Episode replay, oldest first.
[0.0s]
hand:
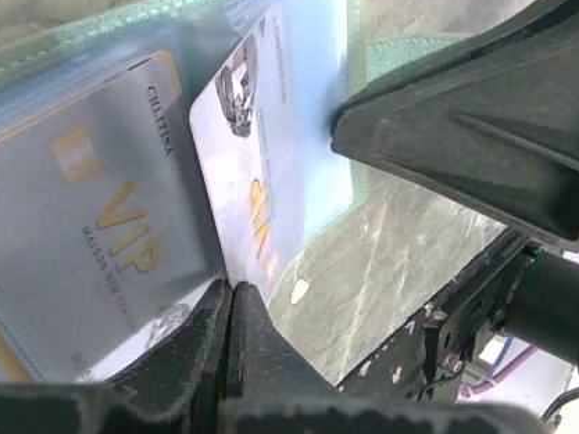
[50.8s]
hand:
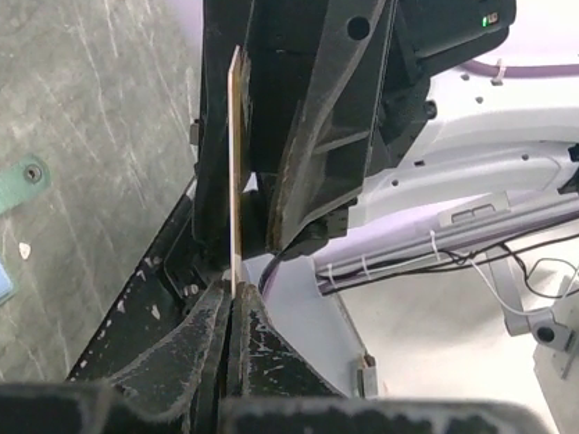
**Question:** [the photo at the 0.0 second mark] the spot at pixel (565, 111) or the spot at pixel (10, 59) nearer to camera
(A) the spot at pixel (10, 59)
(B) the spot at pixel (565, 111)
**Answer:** A

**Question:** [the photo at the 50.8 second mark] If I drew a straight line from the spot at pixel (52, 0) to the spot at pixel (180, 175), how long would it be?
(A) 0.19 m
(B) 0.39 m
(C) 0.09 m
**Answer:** A

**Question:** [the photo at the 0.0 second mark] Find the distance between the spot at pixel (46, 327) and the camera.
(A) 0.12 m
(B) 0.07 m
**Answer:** A

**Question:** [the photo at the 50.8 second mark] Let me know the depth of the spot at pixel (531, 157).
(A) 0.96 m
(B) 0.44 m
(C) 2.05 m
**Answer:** B

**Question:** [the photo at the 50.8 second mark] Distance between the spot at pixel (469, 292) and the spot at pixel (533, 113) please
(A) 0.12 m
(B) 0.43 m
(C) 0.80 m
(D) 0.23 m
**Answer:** C

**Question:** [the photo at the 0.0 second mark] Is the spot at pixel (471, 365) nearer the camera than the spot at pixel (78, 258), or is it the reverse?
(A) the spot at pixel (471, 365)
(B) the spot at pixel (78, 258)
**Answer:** B

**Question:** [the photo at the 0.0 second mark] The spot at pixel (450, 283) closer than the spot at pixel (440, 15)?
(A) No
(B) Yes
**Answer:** A

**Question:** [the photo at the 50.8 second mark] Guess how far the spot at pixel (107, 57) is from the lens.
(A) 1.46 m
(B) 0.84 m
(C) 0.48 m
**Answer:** C

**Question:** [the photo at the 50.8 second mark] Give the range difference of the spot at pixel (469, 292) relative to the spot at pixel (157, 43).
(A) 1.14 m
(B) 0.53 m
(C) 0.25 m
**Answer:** B

